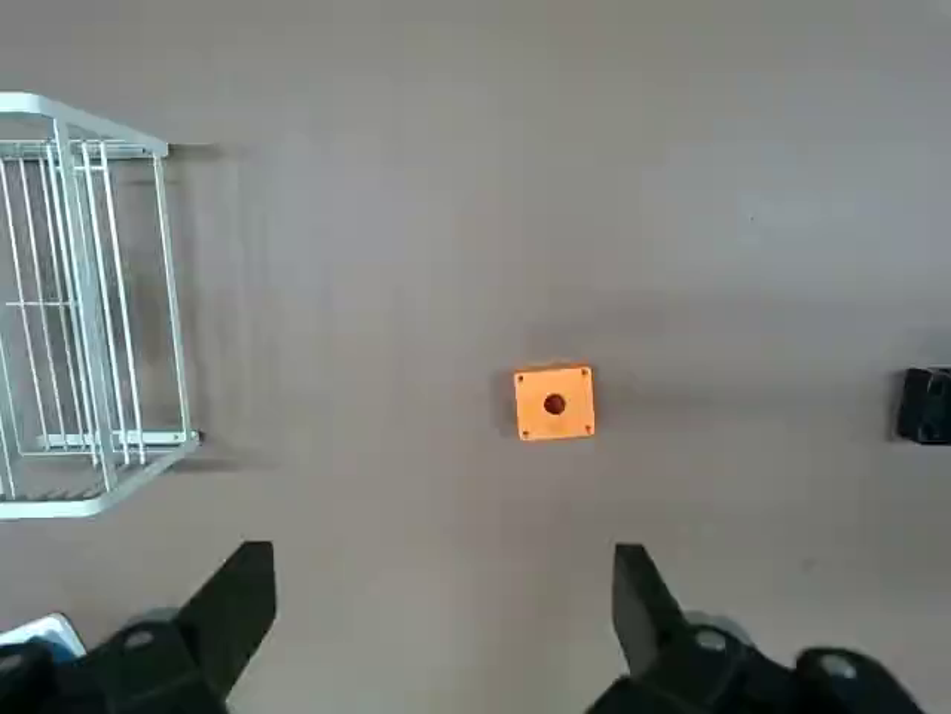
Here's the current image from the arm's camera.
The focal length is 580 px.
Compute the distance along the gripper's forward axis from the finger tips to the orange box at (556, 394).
It's 43.3 centimetres.

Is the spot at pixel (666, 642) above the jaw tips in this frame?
No.

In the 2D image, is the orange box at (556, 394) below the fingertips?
No.

